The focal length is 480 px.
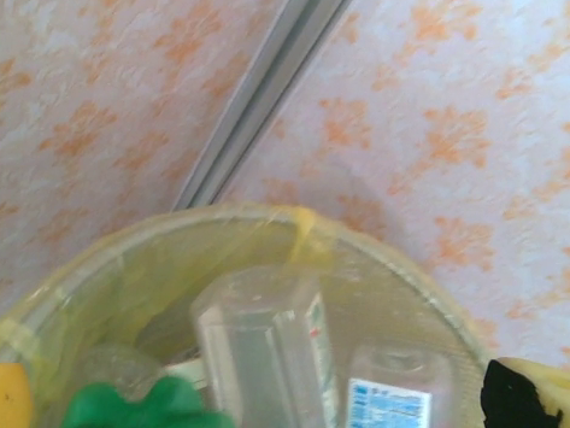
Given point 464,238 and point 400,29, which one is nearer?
point 400,29

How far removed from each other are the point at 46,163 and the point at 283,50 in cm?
20.6

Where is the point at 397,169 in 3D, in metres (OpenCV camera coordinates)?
(0.096, -0.038, 0.416)

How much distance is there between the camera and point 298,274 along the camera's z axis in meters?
0.260

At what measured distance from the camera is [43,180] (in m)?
0.309

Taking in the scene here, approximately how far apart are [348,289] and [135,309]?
0.411 feet

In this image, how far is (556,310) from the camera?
39.0cm

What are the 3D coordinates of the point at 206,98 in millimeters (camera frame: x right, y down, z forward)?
(-67, -98, 398)

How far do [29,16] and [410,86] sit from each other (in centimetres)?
27.6

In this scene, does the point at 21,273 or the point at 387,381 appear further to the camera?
the point at 21,273

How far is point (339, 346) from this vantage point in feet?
1.056

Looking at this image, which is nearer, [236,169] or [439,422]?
[439,422]

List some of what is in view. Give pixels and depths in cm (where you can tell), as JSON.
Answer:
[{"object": "blue-labelled bottle", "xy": [391, 414], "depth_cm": 24.0}, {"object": "plain clear bottle", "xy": [264, 367]}]

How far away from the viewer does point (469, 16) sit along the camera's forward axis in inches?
12.95

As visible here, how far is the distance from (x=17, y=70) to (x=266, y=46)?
0.221 m

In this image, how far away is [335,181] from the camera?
1.512 feet

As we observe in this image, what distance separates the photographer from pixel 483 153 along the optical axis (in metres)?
0.367

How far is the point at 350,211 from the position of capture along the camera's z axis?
0.467 m
